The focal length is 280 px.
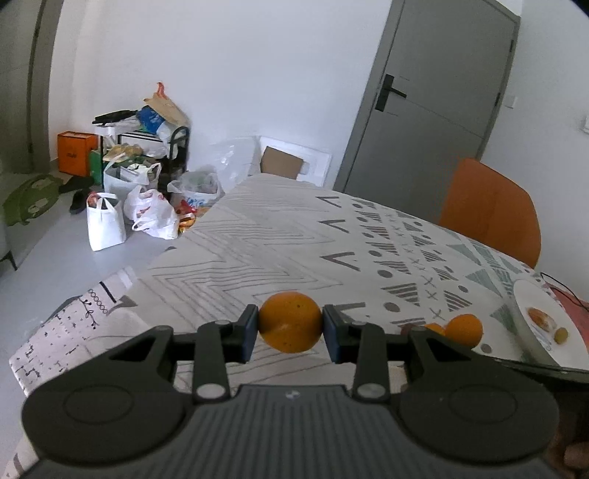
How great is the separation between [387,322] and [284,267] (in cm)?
11.6

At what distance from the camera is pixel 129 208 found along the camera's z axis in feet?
4.223

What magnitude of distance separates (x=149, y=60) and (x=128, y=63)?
0.192 meters

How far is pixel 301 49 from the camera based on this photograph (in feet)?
4.254

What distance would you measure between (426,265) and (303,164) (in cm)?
140.7

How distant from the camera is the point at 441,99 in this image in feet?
4.341

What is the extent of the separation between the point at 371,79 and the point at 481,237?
3.689ft

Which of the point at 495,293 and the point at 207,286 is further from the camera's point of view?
the point at 495,293

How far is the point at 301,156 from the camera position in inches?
63.95

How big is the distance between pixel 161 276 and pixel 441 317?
0.974 ft

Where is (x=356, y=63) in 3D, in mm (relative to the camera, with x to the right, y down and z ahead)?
(370, -1062, 1304)

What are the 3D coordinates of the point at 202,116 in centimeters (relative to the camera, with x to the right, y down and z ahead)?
(-58.4, -84.1, 156.0)

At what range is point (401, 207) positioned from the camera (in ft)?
5.648

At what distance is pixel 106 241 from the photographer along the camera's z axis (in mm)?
1158

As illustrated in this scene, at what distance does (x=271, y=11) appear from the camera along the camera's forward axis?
116.8cm

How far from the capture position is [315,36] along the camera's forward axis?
124.3cm

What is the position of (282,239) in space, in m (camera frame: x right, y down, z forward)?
(-0.012, -0.009, 0.321)

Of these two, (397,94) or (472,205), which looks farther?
(397,94)

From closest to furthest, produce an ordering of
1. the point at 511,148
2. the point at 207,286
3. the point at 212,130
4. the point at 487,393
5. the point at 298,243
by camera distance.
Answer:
the point at 487,393
the point at 207,286
the point at 298,243
the point at 511,148
the point at 212,130

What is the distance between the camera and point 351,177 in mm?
1669

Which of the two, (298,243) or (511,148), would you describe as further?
(511,148)

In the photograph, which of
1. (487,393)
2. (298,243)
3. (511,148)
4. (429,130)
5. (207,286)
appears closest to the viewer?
(487,393)

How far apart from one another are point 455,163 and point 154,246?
189.8 cm
